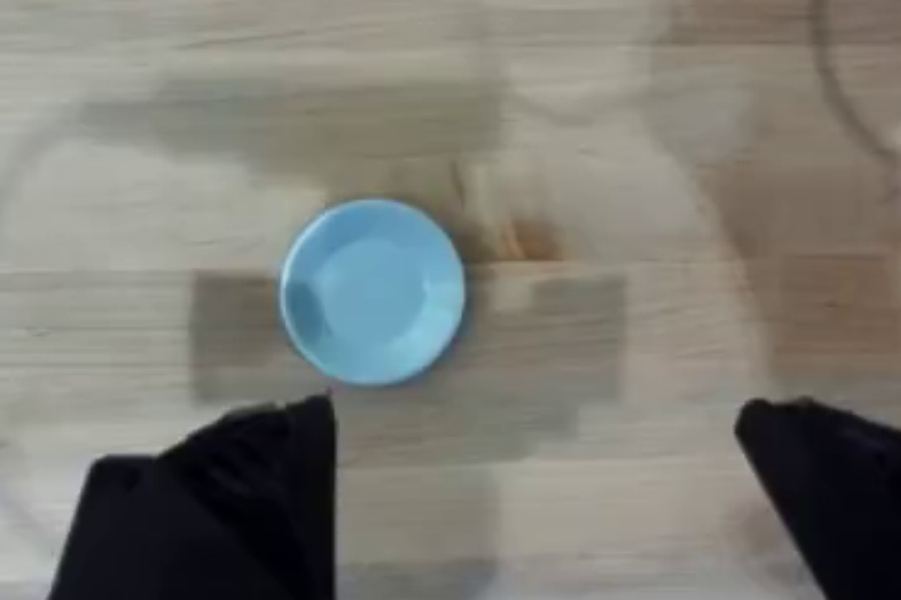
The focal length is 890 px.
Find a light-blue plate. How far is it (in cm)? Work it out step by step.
Position in the image: (374, 293)
Endpoints: (277, 293), (467, 293)
Size in pixels = 467 − 277 = 190 px
Actual size ≈ 8.2 cm
Depth = focal length × actual size / size in pixels = 890 × 8.2 / 190 = 38.4 cm
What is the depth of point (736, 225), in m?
0.398
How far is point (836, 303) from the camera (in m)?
0.408
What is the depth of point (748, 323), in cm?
40.6
